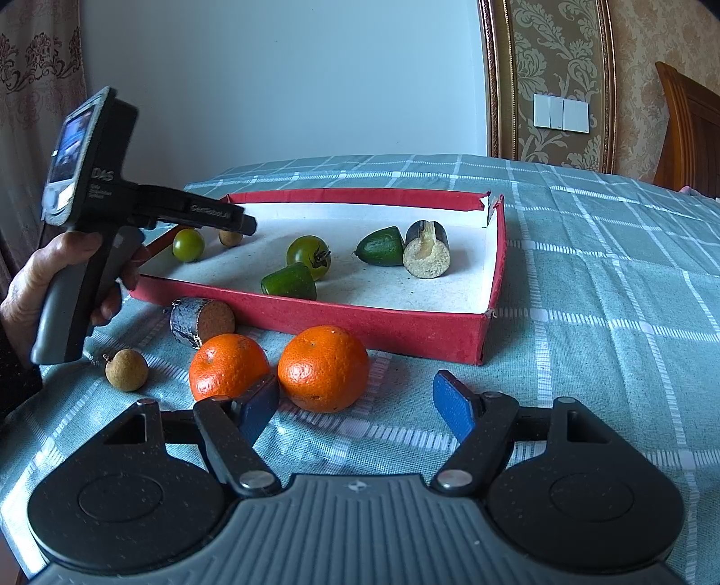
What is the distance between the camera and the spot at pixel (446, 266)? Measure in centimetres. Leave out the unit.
23.8

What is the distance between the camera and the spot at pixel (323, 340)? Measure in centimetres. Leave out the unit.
15.2

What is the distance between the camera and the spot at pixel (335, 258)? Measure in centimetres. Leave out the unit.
28.6

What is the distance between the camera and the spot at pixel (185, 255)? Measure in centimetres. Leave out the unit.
30.3

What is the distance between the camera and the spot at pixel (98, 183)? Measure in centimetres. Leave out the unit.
15.6

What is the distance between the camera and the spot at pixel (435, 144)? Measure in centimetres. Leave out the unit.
82.7

